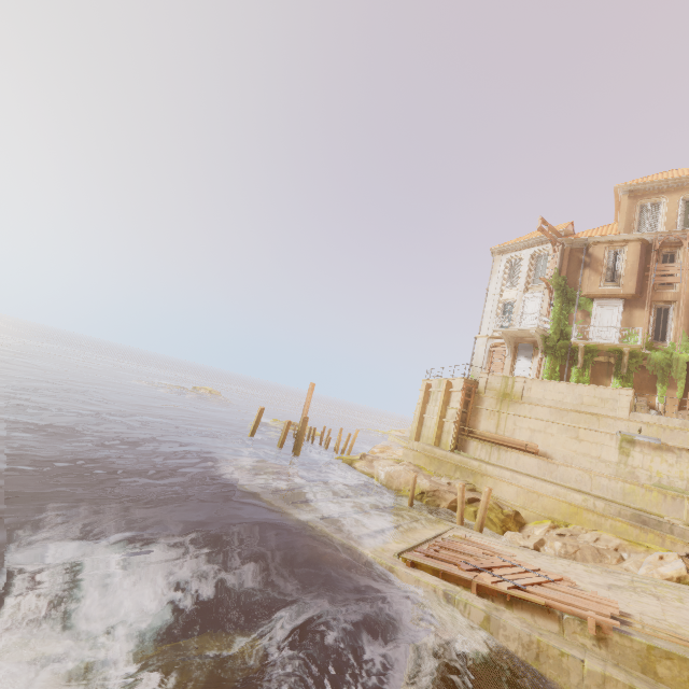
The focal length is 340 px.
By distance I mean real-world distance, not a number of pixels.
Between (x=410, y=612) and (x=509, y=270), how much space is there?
2809cm

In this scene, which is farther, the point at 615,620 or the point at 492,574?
the point at 492,574

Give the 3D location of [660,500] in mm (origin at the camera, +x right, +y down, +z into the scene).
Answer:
(14281, 7031, 15570)

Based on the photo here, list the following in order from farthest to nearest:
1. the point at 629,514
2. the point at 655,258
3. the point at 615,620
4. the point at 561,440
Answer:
1. the point at 655,258
2. the point at 561,440
3. the point at 629,514
4. the point at 615,620

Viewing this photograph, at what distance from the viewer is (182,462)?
18.8 metres

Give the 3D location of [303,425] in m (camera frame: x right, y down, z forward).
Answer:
(-2.90, 5.68, 24.08)

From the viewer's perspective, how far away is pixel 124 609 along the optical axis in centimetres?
693

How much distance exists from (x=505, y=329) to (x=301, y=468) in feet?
60.2

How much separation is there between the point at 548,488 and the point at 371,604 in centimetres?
1230

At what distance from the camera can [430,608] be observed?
9.16 meters

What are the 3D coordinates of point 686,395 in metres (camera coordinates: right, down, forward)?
(20.29, 3.04, 20.45)

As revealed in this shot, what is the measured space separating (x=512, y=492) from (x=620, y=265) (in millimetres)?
17729

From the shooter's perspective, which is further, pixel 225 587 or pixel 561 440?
pixel 561 440

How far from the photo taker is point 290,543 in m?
11.9

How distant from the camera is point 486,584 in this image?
354 inches

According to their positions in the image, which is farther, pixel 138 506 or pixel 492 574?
pixel 138 506

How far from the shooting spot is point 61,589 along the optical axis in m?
7.06

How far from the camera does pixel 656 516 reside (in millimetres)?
15289

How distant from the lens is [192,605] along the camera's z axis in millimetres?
7715

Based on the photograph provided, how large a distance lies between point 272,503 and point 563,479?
50.2ft

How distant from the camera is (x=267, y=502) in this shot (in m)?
13.6

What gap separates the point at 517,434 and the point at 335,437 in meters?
30.5

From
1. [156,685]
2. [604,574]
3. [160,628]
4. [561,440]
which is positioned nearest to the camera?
[156,685]
